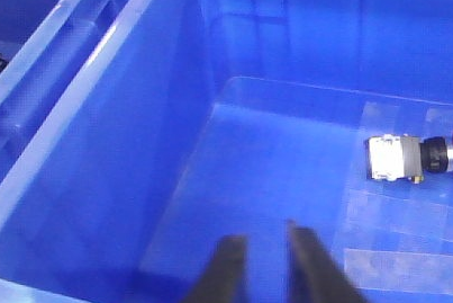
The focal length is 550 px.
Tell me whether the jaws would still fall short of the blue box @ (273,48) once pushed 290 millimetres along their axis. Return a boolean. True
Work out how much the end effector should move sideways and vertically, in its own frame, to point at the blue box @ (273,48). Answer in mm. right by 10; down by 46
